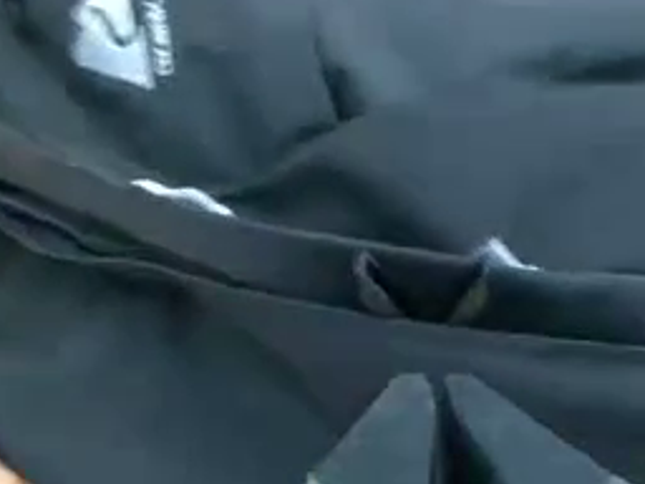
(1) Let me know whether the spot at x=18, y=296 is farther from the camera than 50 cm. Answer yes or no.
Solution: No
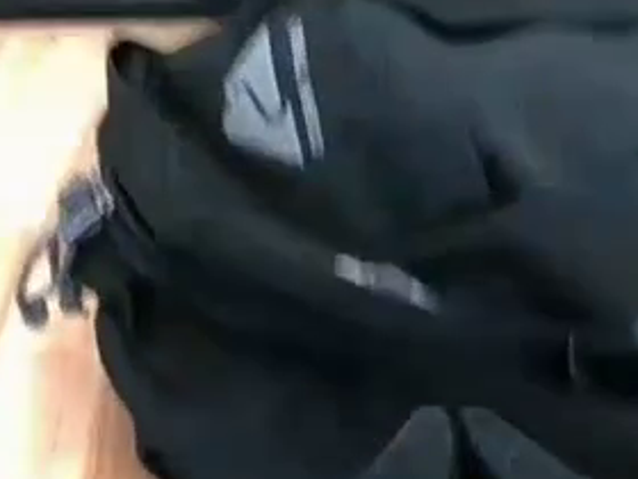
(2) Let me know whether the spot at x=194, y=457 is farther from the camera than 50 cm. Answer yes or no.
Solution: No
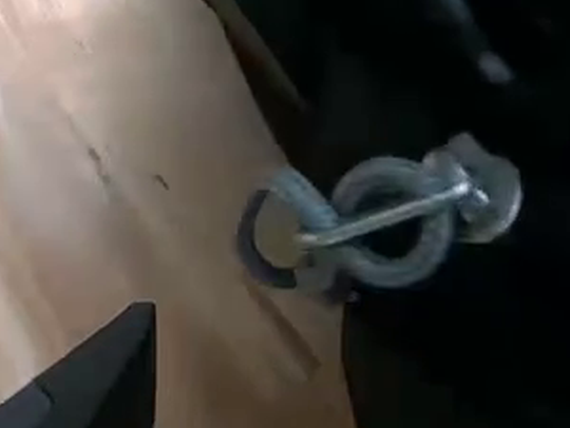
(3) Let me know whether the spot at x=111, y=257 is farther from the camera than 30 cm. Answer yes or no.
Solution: No
